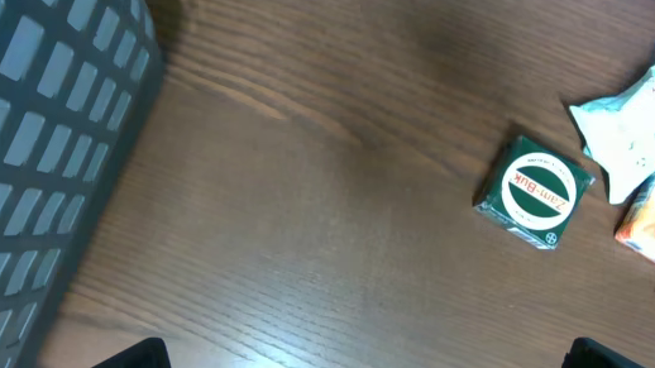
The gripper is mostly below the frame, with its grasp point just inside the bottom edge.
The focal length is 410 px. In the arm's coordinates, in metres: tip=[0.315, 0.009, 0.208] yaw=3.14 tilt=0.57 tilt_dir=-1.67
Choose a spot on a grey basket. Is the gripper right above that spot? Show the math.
Grey basket: pixel (61, 68)
Where the gripper would land: (344, 292)
Gap right in the image ~ -0.140 m
Gap up in the image ~ 0.115 m
Image right, in the arm's axes = (cos(yaw), sin(yaw)) = (cos(3.14), sin(3.14)) = (-1.000, 0.002)
Image up, in the arm's axes = (-sin(yaw), cos(yaw)) = (-0.002, -1.000)
Move = gap right * image right + gap up * image up = -0.140 * (-1.000, 0.002) + 0.115 * (-0.002, -1.000) = (0.140, -0.115) m
New position = tip + move = (0.315, 0.009) + (0.140, -0.115) = (0.455, -0.106) m
Distance to move = sqrt(0.140**2 + (-0.115)**2) = 0.181 m
Lined up (within 0.02 m)? 0.181 >= 0.02, so no
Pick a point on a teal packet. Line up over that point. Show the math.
Teal packet: pixel (539, 184)
Where the gripper would land: (344, 292)
Gap right in the image ~ 0.140 m
Gap up in the image ~ 0.079 m
Image right, in the arm's axes = (cos(yaw), sin(yaw)) = (cos(3.14), sin(3.14)) = (-1.000, 0.002)
Image up, in the arm's axes = (-sin(yaw), cos(yaw)) = (-0.002, -1.000)
Move = gap right * image right + gap up * image up = 0.140 * (-1.000, 0.002) + 0.079 * (-0.002, -1.000) = (-0.140, -0.079) m
New position = tip + move = (0.315, 0.009) + (-0.140, -0.079) = (0.175, -0.070) m
Distance to move = sqrt((-0.140)**2 + (-0.079)**2) = 0.161 m
Already lined up (within 0.02 m)? 0.161 >= 0.02, so no
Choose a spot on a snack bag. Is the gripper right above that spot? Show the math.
Snack bag: pixel (636, 125)
Where the gripper would land: (344, 292)
Gap right in the image ~ 0.214 m
Gap up in the image ~ 0.124 m
Image right, in the arm's axes = (cos(yaw), sin(yaw)) = (cos(3.14), sin(3.14)) = (-1.000, 0.002)
Image up, in the arm's axes = (-sin(yaw), cos(yaw)) = (-0.002, -1.000)
Move = gap right * image right + gap up * image up = 0.214 * (-1.000, 0.002) + 0.124 * (-0.002, -1.000) = (-0.214, -0.124) m
New position = tip + move = (0.315, 0.009) + (-0.214, -0.124) = (0.101, -0.115) m
Distance to move = sqrt((-0.214)**2 + (-0.124)**2) = 0.247 m
Lined up (within 0.02 m)? 0.247 >= 0.02, so no
